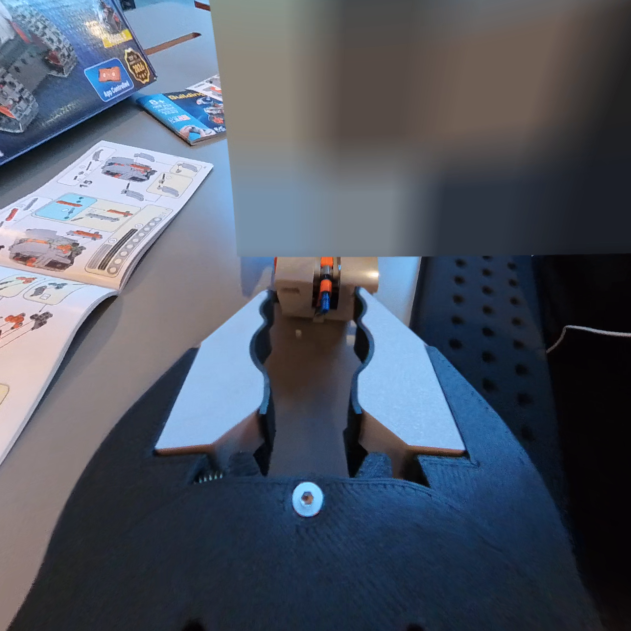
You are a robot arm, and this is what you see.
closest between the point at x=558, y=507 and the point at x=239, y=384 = point at x=239, y=384
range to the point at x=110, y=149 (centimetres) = 28.6
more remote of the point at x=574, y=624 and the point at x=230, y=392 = point at x=230, y=392
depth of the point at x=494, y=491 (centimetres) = 5.5
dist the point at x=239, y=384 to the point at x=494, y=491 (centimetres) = 6.7
